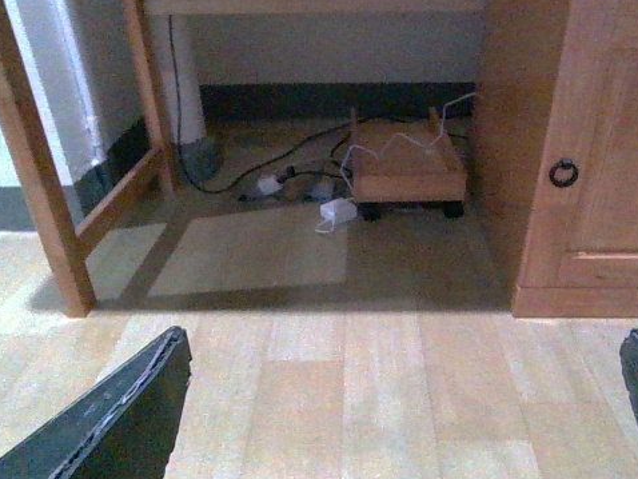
Ranking the surface at (409, 327) and the surface at (298, 235) by distance from the camera, which comes out farther?
Answer:
the surface at (298, 235)
Looking at this photo, what's the depth of the surface at (278, 426), in metres?
Answer:
approximately 0.753 m
From where this photo was taken, how far away is the surface at (554, 250), in metres?
Answer:
approximately 0.838 m
how far apart the surface at (370, 362) and the surface at (554, 250)
Give it in metres.
Answer:
approximately 0.349 m
What's the camera's distance to the surface at (563, 228), in metres?
Answer:
approximately 0.817 m
Does the gap between the lens and the surface at (370, 362) exceed 2 m? (Y/N)
Answer:
N
need distance the surface at (31, 135) to the surface at (409, 327)
Give it in metres.
Answer:
approximately 0.659 m
